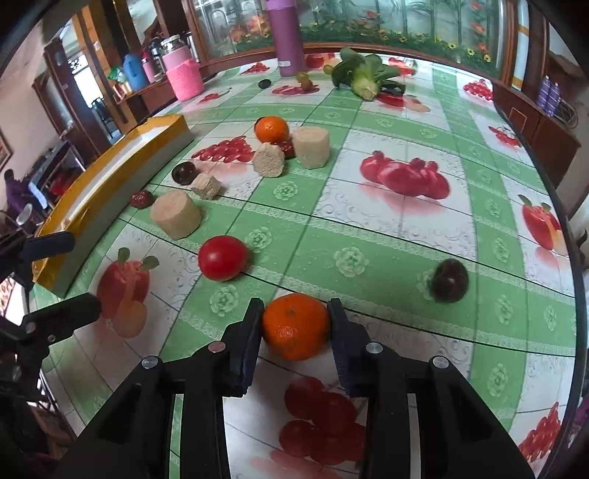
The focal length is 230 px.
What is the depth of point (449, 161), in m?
0.186
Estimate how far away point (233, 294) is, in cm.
14.2
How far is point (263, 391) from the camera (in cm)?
10.7
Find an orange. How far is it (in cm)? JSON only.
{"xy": [295, 321], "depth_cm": 9.8}
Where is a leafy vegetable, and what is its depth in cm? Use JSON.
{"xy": [367, 75], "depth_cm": 26.1}
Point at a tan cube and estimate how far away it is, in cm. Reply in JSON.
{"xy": [309, 140], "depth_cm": 17.4}
